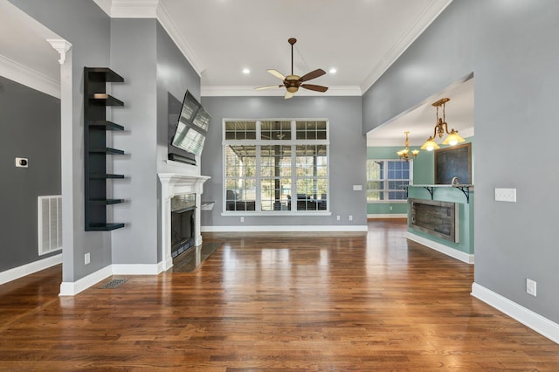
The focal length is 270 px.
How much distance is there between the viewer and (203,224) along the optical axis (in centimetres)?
665

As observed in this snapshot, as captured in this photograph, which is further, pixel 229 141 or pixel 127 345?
pixel 229 141

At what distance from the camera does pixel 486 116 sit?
8.86 feet

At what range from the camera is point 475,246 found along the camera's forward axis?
290 centimetres

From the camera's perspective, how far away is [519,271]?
2.35m

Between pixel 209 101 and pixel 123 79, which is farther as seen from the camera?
pixel 209 101

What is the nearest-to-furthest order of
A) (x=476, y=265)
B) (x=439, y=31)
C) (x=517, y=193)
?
(x=517, y=193) → (x=476, y=265) → (x=439, y=31)

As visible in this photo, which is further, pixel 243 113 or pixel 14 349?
pixel 243 113

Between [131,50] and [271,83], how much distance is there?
3.25 meters

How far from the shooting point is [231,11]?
3729 millimetres

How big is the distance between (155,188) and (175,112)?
1.30 m

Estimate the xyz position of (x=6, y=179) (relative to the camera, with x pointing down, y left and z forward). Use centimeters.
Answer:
(-8, 346, 348)

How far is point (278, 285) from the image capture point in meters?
3.28

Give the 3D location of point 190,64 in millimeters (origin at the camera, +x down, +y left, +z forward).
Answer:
(-2207, 1606, 4973)

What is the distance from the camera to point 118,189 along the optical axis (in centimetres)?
355

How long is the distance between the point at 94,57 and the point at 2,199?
2125mm

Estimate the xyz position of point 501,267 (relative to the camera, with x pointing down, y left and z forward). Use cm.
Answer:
(76, -206, 254)

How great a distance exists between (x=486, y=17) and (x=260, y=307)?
3.59 m

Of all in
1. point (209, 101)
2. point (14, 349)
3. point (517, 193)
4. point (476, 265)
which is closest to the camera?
point (14, 349)

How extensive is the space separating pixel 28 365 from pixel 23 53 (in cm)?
355

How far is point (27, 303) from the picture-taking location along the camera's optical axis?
2.78 meters

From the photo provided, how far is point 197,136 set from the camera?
15.5 ft

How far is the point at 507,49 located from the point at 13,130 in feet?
18.5
